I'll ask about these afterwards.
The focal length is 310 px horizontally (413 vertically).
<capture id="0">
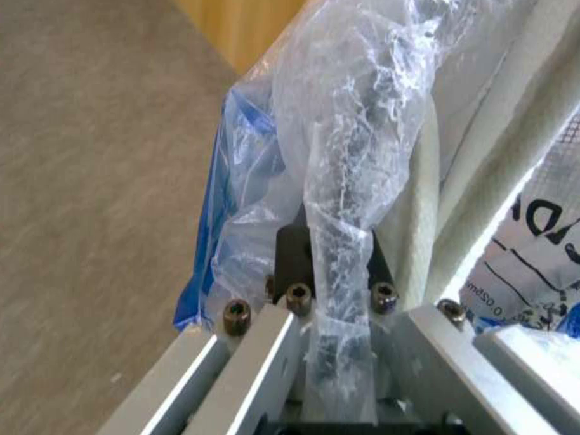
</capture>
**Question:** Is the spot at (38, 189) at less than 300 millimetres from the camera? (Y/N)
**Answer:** N

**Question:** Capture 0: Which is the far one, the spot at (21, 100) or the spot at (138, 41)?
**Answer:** the spot at (138, 41)

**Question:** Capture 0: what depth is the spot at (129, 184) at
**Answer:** 415 millimetres

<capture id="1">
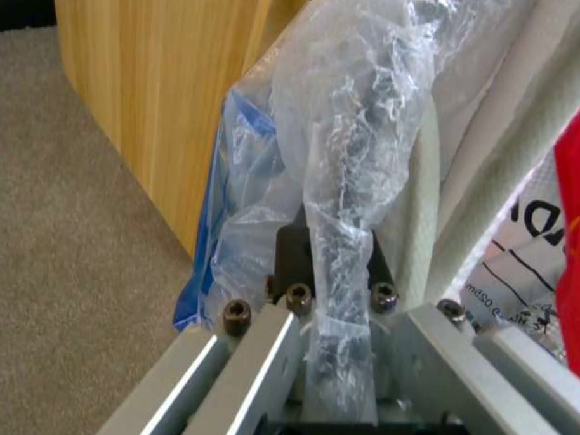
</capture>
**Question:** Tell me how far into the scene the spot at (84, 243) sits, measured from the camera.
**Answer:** 437 millimetres

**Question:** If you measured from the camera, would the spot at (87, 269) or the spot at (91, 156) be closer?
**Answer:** the spot at (87, 269)

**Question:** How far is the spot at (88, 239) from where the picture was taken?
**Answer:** 443 millimetres

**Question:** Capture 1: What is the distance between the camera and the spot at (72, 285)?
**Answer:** 402 millimetres

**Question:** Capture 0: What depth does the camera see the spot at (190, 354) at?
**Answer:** 80 millimetres

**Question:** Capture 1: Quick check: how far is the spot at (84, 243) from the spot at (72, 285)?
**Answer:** 53 millimetres

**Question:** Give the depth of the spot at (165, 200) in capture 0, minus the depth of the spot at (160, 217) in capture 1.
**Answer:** -87 millimetres

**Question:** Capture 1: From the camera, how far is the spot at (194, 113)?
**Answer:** 370 millimetres

